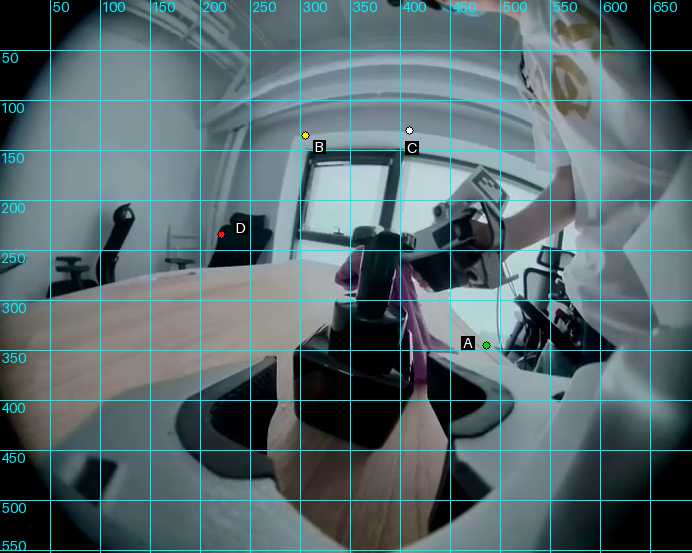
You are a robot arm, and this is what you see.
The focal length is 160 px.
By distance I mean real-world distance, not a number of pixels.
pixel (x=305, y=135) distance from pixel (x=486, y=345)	177.9 centimetres
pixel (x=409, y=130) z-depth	93.1 centimetres
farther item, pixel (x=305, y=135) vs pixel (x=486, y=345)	pixel (x=305, y=135)
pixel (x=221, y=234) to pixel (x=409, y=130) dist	175.2 centimetres
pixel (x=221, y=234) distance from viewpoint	119.6 centimetres
